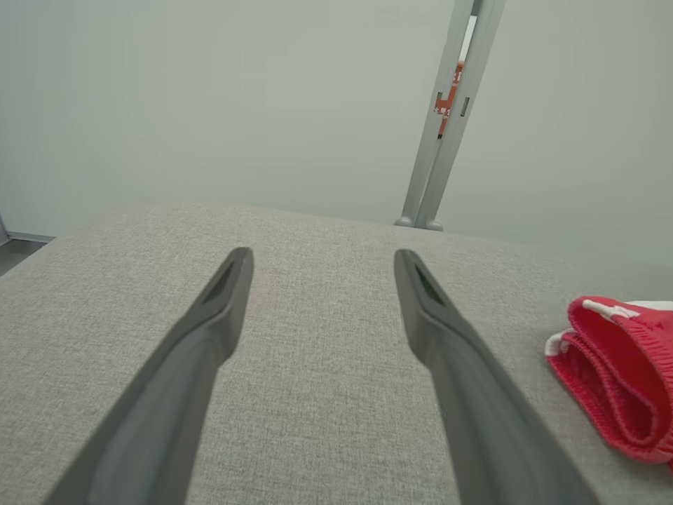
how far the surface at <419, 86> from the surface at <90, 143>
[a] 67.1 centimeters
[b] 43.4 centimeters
a
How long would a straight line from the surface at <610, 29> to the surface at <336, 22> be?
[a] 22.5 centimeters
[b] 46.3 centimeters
b
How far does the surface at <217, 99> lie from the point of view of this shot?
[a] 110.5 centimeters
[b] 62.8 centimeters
b
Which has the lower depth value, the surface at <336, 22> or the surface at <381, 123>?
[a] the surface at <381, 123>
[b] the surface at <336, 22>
b
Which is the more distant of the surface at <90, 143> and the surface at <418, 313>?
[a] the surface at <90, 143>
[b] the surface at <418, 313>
a
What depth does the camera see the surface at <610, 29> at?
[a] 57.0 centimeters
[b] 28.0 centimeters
a
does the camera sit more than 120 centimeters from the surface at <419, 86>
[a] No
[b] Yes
a
